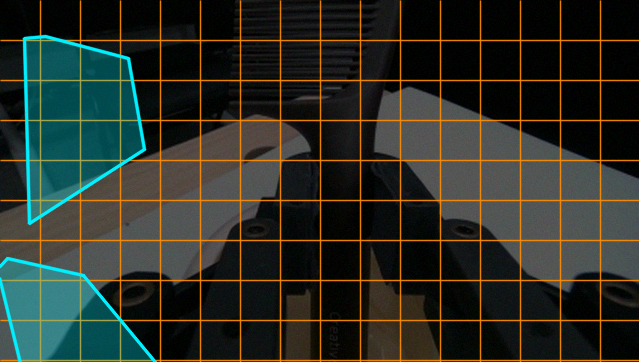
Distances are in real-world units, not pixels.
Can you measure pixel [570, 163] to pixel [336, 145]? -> 37.1 cm
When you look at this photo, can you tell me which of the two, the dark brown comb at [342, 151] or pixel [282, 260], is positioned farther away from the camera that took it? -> The dark brown comb at [342, 151]
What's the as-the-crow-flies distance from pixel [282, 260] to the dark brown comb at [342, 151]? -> 4.3 cm
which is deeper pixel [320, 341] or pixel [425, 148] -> Pixel [425, 148]
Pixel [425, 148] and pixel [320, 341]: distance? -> 28.2 cm
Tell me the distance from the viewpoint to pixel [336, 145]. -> 9.8 cm
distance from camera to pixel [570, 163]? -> 35.4 cm
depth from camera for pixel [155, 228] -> 24.2 cm
